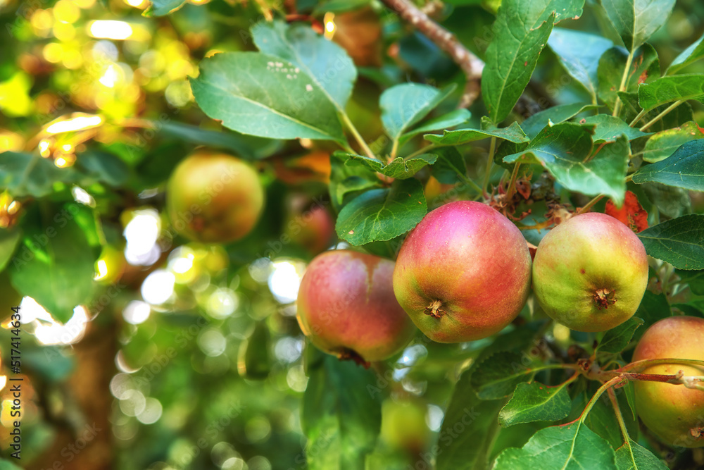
Tell me if the green leaf at (265, 97) is wider than 30 millimeters. (Y/N)
Y
Any idea how wide the thin stem at (623, 84) is?
The estimated width of the thin stem at (623, 84) is 2 millimeters.
The small unripe apple at (462, 273) — depth?
The z-distance from the camera to the small unripe apple at (462, 273) is 274 millimeters.
Ignore everything else; how wide is the small unripe apple at (462, 273)?
Edge to edge, the small unripe apple at (462, 273) spans 59 millimeters.
Depth of the thin stem at (623, 84) from the viewer?
The z-distance from the camera to the thin stem at (623, 84) is 332 millimeters.
Length of the green leaf at (265, 97) (longest side)?
The estimated length of the green leaf at (265, 97) is 82 millimeters.
